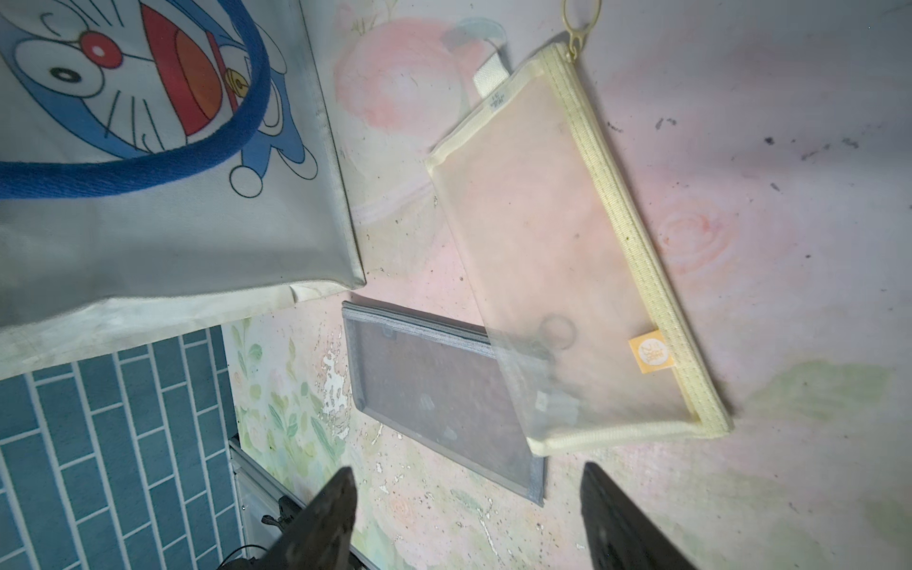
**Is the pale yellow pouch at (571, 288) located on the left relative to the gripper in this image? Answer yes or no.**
No.

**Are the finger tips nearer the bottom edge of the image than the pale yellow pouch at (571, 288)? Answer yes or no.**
Yes.

